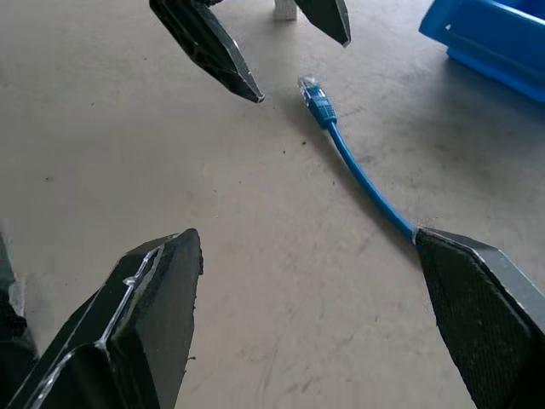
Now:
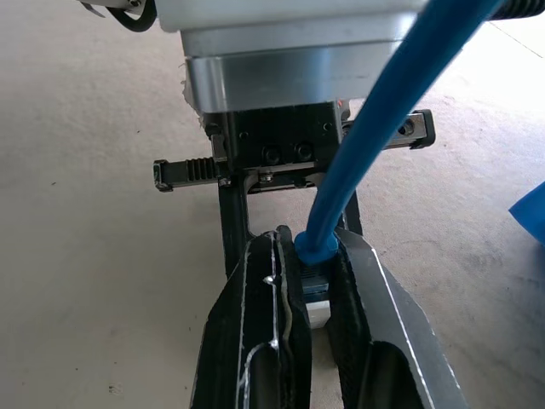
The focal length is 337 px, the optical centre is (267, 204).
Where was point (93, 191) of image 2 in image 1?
[126, 101]
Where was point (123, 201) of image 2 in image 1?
[153, 100]
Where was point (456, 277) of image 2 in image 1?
[397, 89]
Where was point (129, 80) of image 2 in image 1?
[122, 29]
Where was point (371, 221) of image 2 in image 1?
[333, 72]
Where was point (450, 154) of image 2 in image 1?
[377, 23]
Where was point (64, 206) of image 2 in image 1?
[108, 115]
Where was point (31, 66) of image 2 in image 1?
[34, 36]
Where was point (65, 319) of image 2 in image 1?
[141, 172]
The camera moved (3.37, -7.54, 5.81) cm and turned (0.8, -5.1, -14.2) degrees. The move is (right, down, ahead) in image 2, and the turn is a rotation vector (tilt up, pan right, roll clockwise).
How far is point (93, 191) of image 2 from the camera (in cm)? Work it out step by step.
Same point in image 1: (126, 101)
Lens distortion: small
Corrected for the turn = (126, 101) rotated by (-0.8, 5.1, 14.2) degrees = (188, 82)
Disparity in y = 82 - 191 = -109 px
Pixels from centre = 82 - 204 = -122 px
Depth = (focal length × move down - pixels from centre × move ahead) / disparity = (337 × (-7.54) - (-122) × 5.81) / (-109) = (-2540.98 - (-708.82)) / (-109) = -1832.16 / (-109) = 16.8 cm
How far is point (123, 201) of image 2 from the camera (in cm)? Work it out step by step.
Same point in image 1: (153, 100)
Lens distortion: small
Corrected for the turn = (153, 100) rotated by (-0.8, 5.1, 14.2) degrees = (213, 87)
Disparity in y = 87 - 201 = -114 px
Pixels from centre = 87 - 204 = -117 px
Depth = (focal length × move down - pixels from centre × move ahead) / disparity = (337 × (-7.54) - (-117) × 5.81) / (-114) = (-2540.98 - (-679.77)) / (-114) = -1861.21 / (-114) = 16.3 cm
